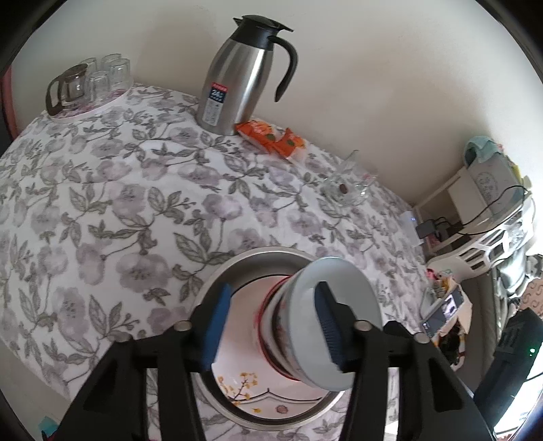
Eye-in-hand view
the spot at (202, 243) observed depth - 29.2 centimetres.
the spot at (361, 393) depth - 4.5 centimetres.
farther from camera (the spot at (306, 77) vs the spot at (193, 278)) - The spot at (306, 77).
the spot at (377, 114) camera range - 46.3 centimetres.
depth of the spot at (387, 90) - 39.6 centimetres.
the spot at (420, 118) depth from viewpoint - 42.9 centimetres.
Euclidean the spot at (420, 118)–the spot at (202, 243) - 66.7 centimetres.
